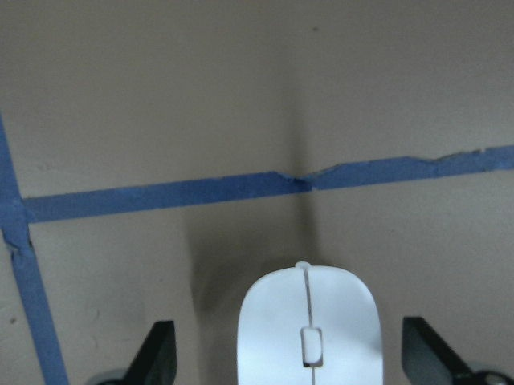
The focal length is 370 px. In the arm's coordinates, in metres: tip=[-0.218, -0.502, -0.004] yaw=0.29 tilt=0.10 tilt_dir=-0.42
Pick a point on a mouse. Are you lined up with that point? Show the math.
Mouse: pixel (309, 322)
Spot straight below the gripper: (286, 326)
Error right in the image ~ 0.006 m
Error up in the image ~ 0.011 m
Image right, in the arm's axes = (cos(yaw), sin(yaw)) = (cos(0.29), sin(0.29)) = (0.958, 0.286)
Image up, in the arm's axes = (-sin(yaw), cos(yaw)) = (-0.286, 0.958)
Move = error right * image right + error up * image up = 0.006 * (0.958, 0.286) + 0.011 * (-0.286, 0.958) = (0.003, 0.012) m
Target = tip + move = (-0.218, -0.502) + (0.003, 0.012) = (-0.215, -0.490) m
Length of the move = sqrt(0.003**2 + 0.012**2) = 0.012 m
Lined up (within 0.02 m)? 0.012 < 0.02, so yes
